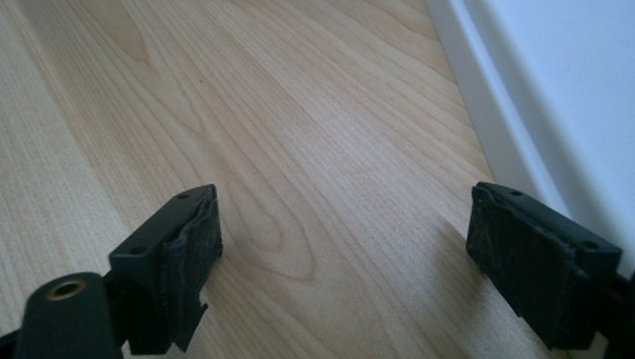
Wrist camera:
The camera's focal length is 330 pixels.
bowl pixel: not in frame
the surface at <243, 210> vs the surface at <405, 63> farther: the surface at <405, 63>
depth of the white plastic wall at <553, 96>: 99mm
